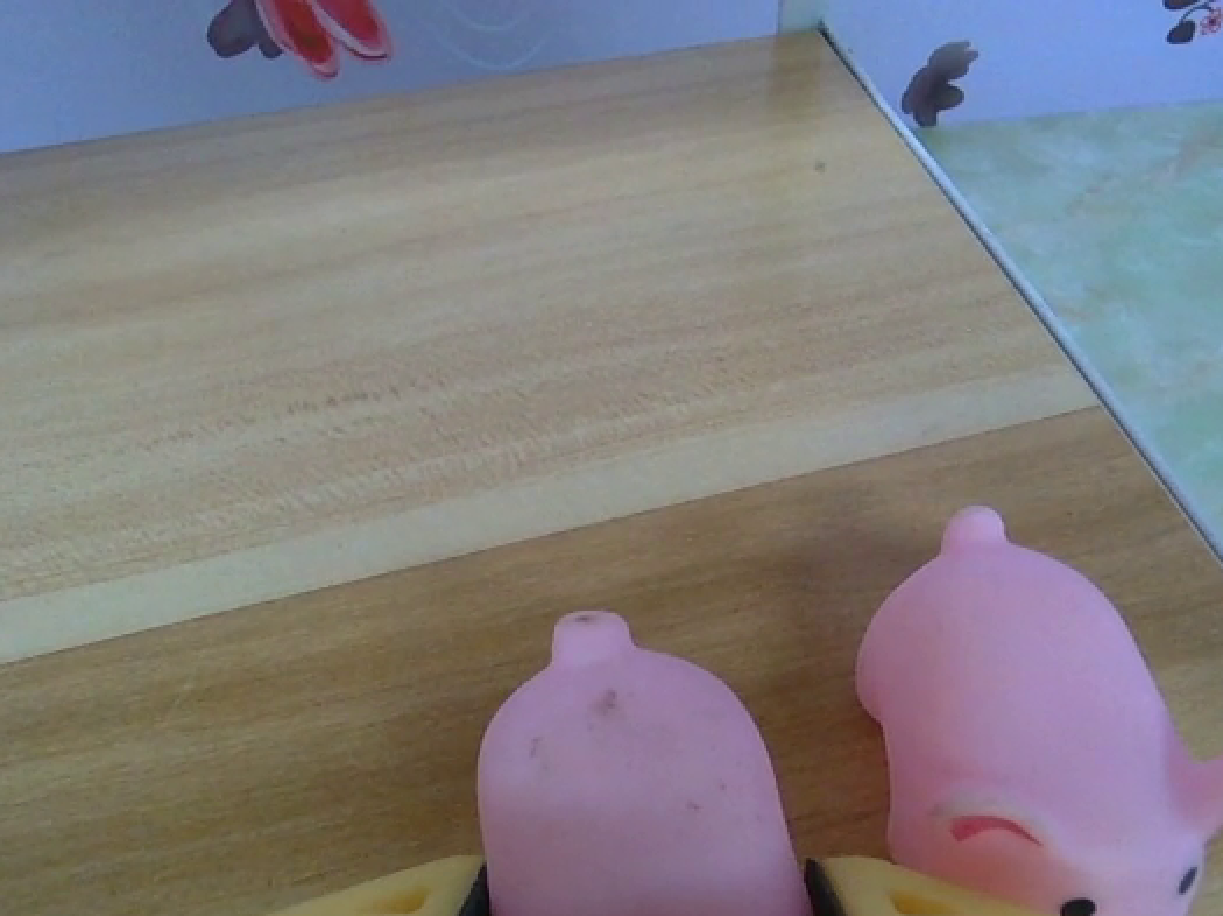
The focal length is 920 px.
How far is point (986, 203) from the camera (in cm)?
42.6
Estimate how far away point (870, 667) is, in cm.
10.6
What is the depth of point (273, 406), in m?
0.14
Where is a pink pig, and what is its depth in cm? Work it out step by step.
Pixel: (1049, 786)
Endpoints: (863, 644), (1218, 828)
Size in the image = √((1218 - 863)² + (828 - 644)²) = 400 px
Actual size ≈ 3.9 cm
Distance = focal length · actual size / size in the image = 920 · 3.9 / 400 = 9.0 cm
